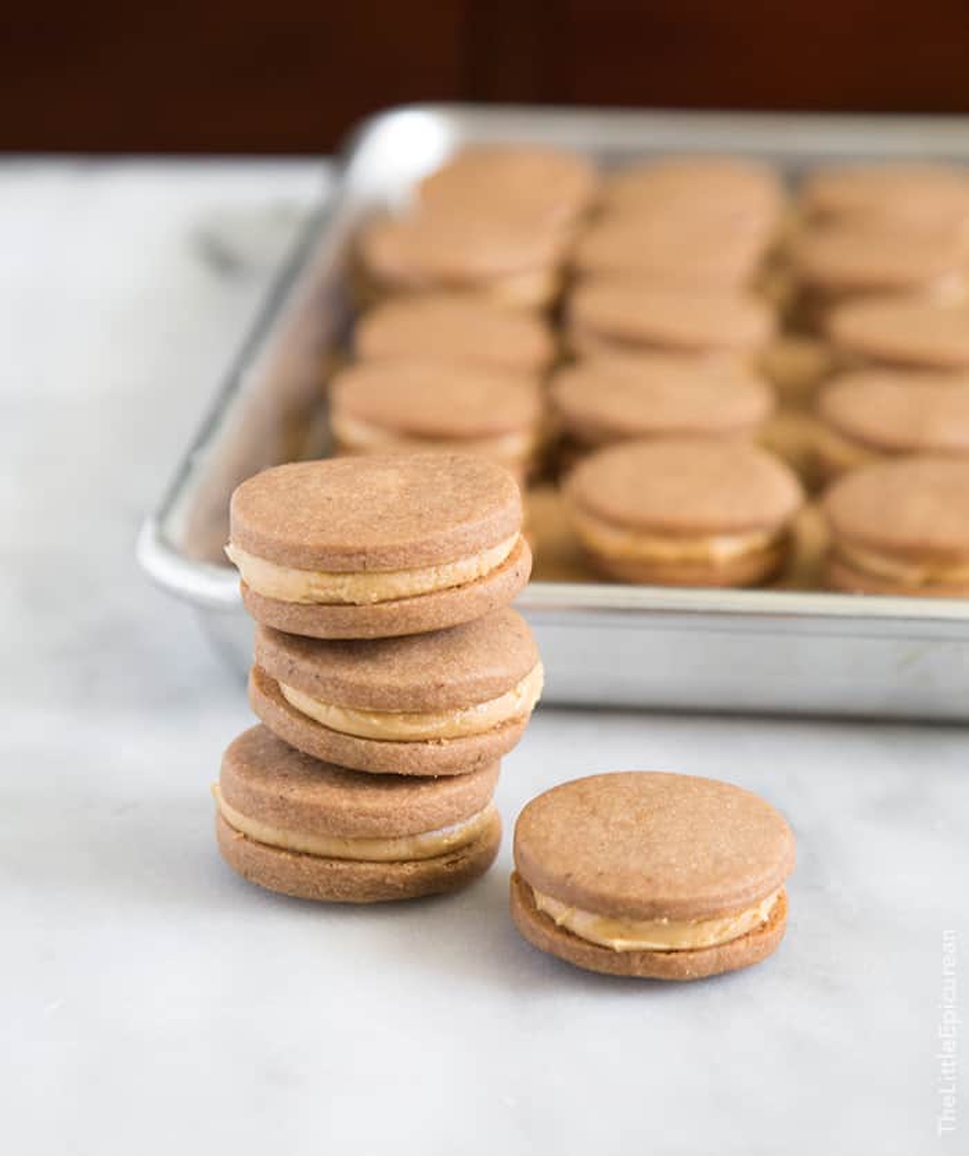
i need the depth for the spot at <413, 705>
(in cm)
49 centimeters
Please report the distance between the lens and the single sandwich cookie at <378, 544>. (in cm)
48 centimeters
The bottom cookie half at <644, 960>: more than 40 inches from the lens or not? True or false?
false
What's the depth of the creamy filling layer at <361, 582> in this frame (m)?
0.49 meters
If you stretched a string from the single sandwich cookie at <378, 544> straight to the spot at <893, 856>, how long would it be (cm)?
12 centimeters
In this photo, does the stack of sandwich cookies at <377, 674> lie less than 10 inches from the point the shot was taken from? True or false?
false
